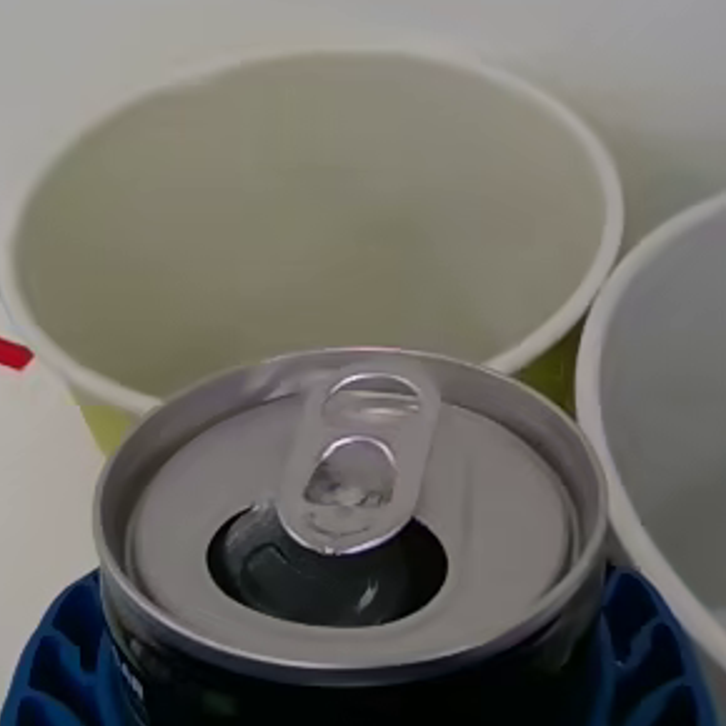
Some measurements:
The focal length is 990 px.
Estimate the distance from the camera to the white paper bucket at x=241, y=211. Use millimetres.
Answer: 422 mm
